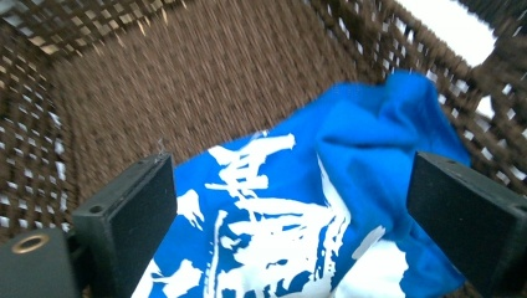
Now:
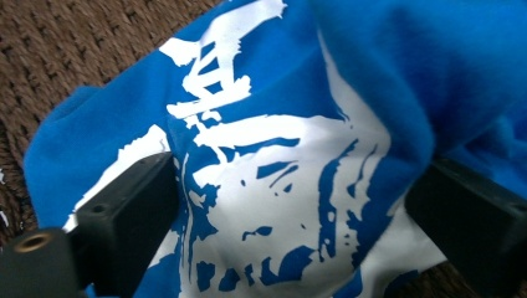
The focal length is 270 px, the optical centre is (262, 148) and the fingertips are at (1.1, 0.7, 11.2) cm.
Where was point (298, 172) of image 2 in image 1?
[306, 229]
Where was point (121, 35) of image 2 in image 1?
[181, 140]
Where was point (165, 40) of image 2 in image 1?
[212, 146]
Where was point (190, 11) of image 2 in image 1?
[230, 132]
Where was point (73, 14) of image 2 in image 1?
[151, 123]
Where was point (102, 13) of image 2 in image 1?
[171, 125]
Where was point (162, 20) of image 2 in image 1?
[210, 134]
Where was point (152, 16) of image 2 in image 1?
[204, 131]
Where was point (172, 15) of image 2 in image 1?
[218, 132]
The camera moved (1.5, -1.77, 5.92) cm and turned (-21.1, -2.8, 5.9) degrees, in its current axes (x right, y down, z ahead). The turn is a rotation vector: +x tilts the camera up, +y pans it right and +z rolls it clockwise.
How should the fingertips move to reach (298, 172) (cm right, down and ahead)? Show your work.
In image 1: (306, 229)
Lens distortion: small
With the camera's turn undone = (306, 229) rotated by (21.1, 2.8, -5.9) degrees = (321, 122)
Disparity in y = 122 − 172 = -50 px
Pixels from centre = 122 − 148 = -26 px
Depth = (focal length × move down − pixels from centre × move ahead) / disparity = (270 × (-1.77) − (-26) × 5.92) / (-50) = (-477.9 − (-153.92)) / (-50) = -323.98 / (-50) = 6.5 cm
Right of the camera = (x − centre x) × depth / focal length = (298 − 262) × 6.5 / 270 = 0.9 cm
Down from the camera = (y − centre y) × depth / focal length = (172 − 148) × 6.5 / 270 = 0.6 cm
From the fingertips = (right, down, depth) − fingertips = (0.9, 0.6, 6.5) − (1.1, 0.7, 11.2) = (-0.2, -0.1, -4.7) cm
Is that point where the fingertips would close? maybe
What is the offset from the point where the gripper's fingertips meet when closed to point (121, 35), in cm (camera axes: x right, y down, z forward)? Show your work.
In image 1: (181, 140)
Lens distortion: small
With the camera's turn undone = (181, 140) rotated by (21.1, 2.8, -5.9) degrees = (184, 44)
Disparity in x = 184 − 121 = 63 px
Pixels from centre = 184 − 262 = -78 px
Depth = (focal length × move right − pixels from centre × move ahead) / disparity = (270 × 1.5 − (-78) × 5.92) / 63 = (405 − (-461.76)) / 63 = 866.76 / 63 = 13.8 cm
Right of the camera ≈ -7.3 cm
Down from the camera ≈ -5.9 cm
From the fingertips = (right, down, depth) − fingertips = (-7.3, -5.9, 13.8) − (1.1, 0.7, 11.2) = (-8.4, -6.6, 2.6) cm
Is that point where the fingertips would close? no
